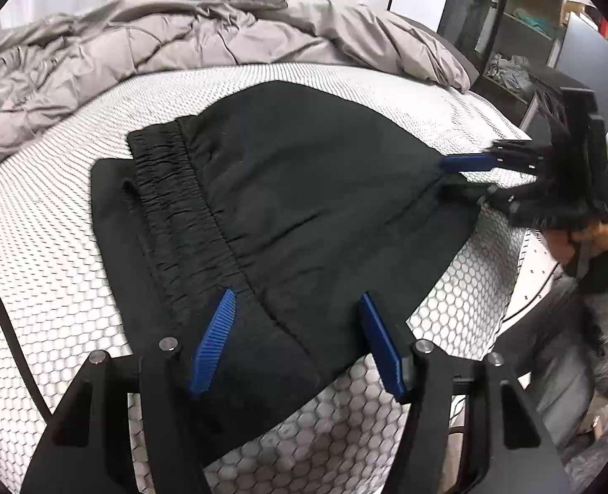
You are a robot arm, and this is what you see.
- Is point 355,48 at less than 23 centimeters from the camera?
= nope
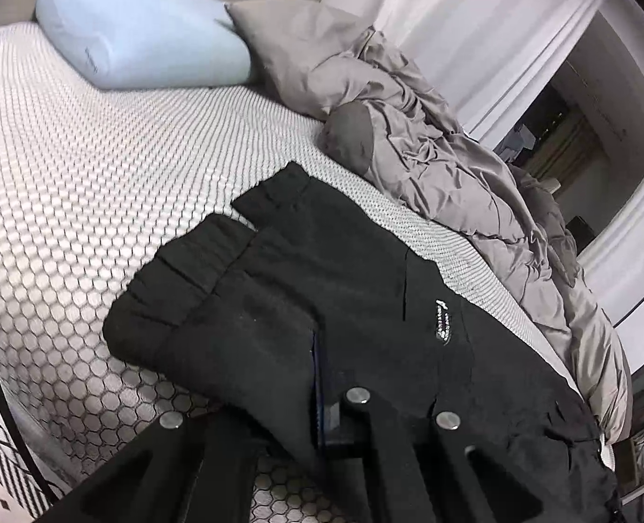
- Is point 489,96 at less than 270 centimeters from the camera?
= yep
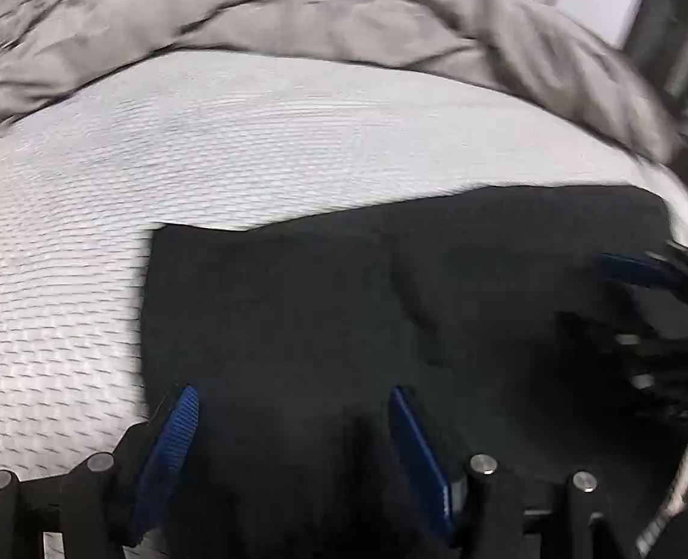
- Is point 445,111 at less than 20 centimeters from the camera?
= nope
